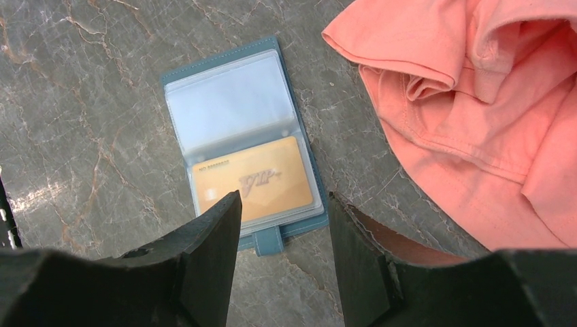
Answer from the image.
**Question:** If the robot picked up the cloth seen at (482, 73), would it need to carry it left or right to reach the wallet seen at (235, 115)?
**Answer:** left

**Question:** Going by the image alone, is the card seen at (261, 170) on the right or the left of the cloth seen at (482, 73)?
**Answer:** left

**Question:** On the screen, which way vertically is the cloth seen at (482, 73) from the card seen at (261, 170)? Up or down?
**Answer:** up

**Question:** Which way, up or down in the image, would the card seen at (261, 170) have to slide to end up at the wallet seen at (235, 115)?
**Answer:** up

